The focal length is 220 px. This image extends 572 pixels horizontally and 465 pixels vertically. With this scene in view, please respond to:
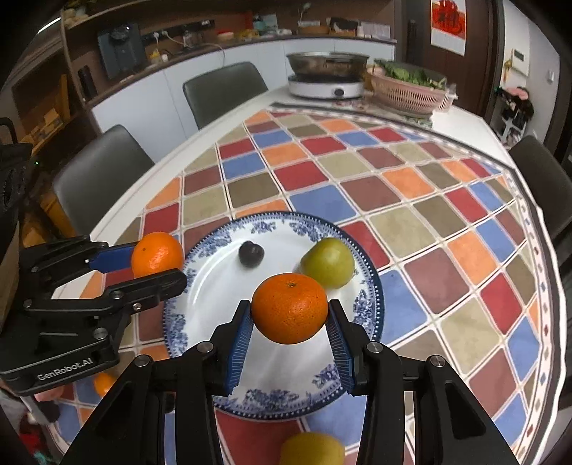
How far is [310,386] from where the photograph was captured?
0.15m

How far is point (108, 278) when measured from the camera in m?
0.25

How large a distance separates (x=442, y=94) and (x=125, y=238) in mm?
766

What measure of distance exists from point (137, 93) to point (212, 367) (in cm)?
107.4

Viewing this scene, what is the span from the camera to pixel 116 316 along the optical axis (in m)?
0.08

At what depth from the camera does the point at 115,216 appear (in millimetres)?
332

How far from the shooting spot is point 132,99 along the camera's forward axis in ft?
1.95

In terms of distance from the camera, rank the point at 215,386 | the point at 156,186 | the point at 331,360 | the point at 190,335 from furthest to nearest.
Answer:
the point at 156,186, the point at 190,335, the point at 331,360, the point at 215,386

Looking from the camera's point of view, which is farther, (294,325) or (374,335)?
(374,335)

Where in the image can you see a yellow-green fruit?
(313, 449)

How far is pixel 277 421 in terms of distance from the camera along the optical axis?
0.13 meters

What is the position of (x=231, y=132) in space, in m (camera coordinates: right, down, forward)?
(-0.137, -0.271, 0.461)

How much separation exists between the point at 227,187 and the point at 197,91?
581 millimetres

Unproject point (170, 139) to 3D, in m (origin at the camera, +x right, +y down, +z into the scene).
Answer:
(-0.584, -0.523, 0.874)

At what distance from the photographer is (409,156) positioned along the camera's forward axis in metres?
0.34

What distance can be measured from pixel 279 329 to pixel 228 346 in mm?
29

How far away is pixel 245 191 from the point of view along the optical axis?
0.32m
